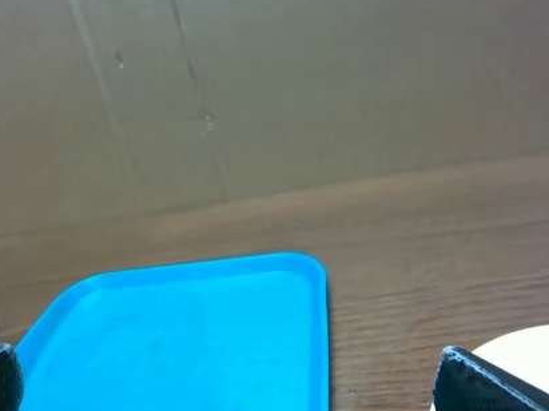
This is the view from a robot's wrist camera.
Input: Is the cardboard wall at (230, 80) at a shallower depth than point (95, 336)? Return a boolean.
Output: false
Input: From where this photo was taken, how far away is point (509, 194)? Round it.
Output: 50 centimetres from the camera.
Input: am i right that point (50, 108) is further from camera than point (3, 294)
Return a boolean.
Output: true
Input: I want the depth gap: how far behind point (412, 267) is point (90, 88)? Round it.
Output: Roughly 19 centimetres farther from the camera.
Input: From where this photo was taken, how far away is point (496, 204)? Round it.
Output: Point (496, 204) sits about 48 centimetres away.
